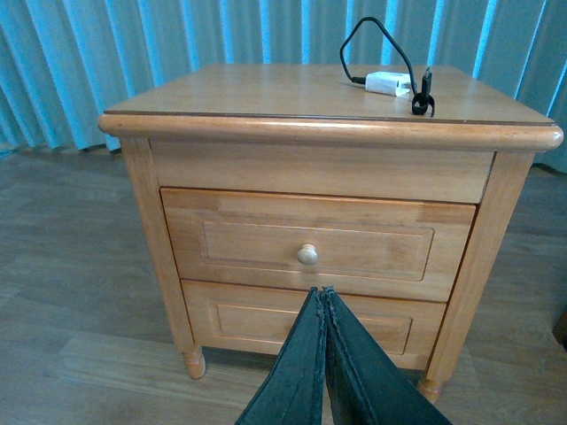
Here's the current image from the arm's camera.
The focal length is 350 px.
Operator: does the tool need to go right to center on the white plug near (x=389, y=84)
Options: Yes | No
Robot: Yes
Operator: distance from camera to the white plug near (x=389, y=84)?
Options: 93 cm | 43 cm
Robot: 43 cm
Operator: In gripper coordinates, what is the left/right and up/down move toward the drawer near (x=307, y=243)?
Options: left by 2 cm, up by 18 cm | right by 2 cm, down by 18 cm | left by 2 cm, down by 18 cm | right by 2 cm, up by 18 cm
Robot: right by 2 cm, down by 18 cm
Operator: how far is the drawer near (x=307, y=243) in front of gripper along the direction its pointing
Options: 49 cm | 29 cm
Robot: 29 cm
